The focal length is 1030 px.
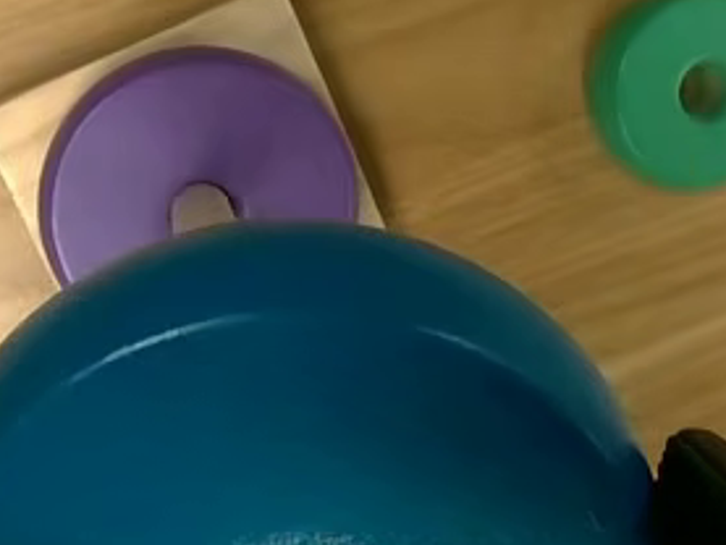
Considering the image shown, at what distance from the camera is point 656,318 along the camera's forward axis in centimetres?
32.4

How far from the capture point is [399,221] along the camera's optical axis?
29.5 cm

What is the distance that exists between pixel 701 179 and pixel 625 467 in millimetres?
227

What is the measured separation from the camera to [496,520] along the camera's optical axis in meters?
0.08

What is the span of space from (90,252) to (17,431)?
0.17 metres

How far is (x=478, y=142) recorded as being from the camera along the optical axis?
0.968ft

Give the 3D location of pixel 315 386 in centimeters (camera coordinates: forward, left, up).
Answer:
(7.9, 0.4, -0.8)

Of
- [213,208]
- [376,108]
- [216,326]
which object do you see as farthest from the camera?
[376,108]

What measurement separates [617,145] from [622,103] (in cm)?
1.4

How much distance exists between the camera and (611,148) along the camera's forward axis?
0.970 feet

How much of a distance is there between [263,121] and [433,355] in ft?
0.56

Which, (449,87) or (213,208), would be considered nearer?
(213,208)

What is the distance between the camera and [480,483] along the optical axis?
82 mm

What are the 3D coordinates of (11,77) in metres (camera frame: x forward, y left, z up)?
(0.259, 0.092, 0.051)

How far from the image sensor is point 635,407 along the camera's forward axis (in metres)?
0.33

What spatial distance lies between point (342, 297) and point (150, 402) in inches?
0.65

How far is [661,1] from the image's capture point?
0.914 feet

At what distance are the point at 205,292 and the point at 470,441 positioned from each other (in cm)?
2.3

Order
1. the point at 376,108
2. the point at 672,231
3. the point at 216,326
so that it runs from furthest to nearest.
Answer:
the point at 672,231 → the point at 376,108 → the point at 216,326

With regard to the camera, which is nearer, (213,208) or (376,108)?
(213,208)

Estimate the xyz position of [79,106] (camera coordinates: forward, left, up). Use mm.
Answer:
(235, 67, 39)

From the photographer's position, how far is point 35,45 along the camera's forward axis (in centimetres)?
25.8

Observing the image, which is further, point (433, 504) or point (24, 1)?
point (24, 1)
